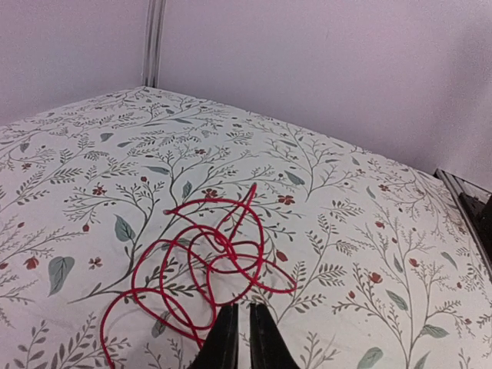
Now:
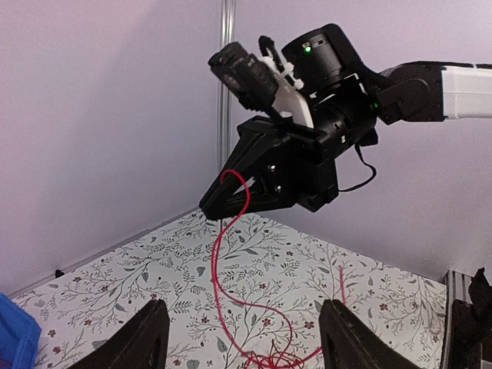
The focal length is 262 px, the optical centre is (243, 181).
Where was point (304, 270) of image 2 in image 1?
[261, 140]
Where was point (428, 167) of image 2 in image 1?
[410, 36]
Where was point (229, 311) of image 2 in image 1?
[143, 179]
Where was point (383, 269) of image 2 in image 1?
[365, 153]
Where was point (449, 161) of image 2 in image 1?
[434, 31]
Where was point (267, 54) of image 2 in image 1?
moved
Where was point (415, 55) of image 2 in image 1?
out of view
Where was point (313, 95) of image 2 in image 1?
out of view
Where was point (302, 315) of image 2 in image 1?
[271, 187]
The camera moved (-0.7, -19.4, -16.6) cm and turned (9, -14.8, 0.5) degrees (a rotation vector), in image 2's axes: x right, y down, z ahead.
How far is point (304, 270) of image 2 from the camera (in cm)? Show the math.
Same point in image 1: (261, 140)
Lens distortion: too large to triangulate
Estimated depth: about 53.8 cm
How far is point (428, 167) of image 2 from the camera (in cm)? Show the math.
Same point in image 1: (410, 36)
Lens distortion: too large to triangulate
Estimated depth: about 48.7 cm
